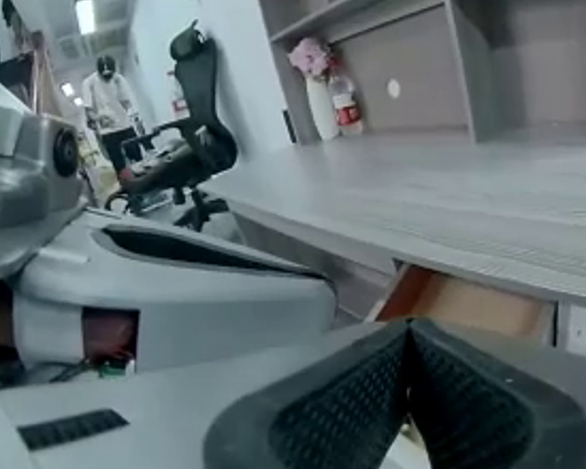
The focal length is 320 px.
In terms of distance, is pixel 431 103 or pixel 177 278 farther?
pixel 431 103

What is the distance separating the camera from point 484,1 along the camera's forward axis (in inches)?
16.58

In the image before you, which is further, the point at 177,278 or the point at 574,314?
the point at 574,314

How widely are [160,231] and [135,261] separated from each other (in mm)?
36

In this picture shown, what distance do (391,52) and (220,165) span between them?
4.060ft

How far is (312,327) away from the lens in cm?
12.7

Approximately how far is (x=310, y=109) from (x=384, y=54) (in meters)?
0.320

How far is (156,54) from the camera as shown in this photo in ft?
9.948

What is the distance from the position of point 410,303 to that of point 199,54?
1.863 m

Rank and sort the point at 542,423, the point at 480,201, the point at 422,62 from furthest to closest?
the point at 422,62
the point at 480,201
the point at 542,423

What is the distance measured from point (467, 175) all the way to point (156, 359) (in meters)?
0.412

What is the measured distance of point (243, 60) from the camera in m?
1.435

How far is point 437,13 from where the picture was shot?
52.6 cm

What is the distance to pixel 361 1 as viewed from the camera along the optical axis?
1.918 ft

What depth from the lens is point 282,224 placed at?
628 mm

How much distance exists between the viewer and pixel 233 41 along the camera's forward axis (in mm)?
1442

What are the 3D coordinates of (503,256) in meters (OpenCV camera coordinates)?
(0.166, 0.025, 0.226)

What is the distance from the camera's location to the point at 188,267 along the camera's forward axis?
0.107m

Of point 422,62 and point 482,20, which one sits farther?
point 422,62

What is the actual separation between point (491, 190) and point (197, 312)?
34.8 cm

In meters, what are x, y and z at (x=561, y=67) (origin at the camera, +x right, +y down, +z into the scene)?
(0.450, -0.281, 0.372)

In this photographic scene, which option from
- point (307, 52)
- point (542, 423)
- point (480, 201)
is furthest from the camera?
point (307, 52)

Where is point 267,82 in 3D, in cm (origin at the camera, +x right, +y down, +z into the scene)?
(-13.8, -64.1, 132.8)
